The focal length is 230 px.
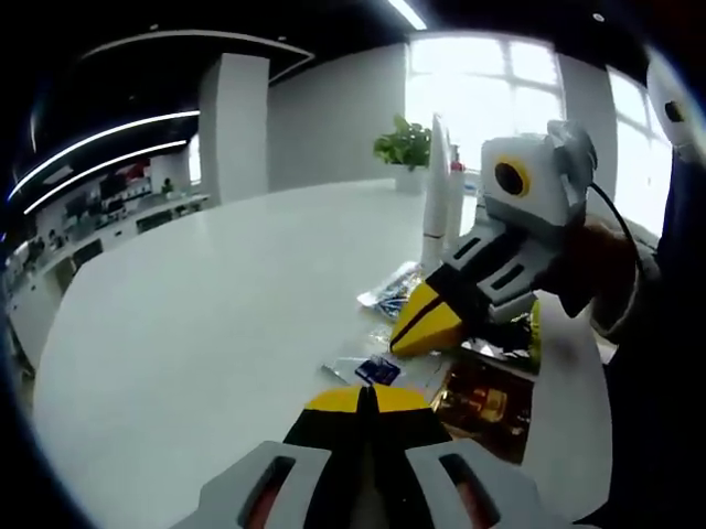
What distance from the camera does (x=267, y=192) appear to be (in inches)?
108.78

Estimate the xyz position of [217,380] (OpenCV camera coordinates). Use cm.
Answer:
(-9.5, 6.7, 12.0)

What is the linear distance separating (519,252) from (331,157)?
311.4 cm

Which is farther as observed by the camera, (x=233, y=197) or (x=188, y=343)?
(x=233, y=197)

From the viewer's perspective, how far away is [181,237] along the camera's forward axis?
423mm

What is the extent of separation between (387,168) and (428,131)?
1.612 m

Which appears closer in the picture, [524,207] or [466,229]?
[524,207]

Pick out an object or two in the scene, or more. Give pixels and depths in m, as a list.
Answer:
- round white table (221,320): 0.176 m

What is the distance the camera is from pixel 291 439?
0.201 ft

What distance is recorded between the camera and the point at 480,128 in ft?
5.776

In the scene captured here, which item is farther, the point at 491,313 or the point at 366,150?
the point at 366,150

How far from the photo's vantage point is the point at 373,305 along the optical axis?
0.202m

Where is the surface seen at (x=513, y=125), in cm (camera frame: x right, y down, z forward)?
(145.5, -149.0, 156.4)

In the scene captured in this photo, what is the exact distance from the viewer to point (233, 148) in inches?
83.77

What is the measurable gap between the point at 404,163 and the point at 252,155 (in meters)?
2.363

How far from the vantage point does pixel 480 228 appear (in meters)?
0.167

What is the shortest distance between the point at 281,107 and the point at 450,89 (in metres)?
2.594

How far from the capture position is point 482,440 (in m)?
0.088
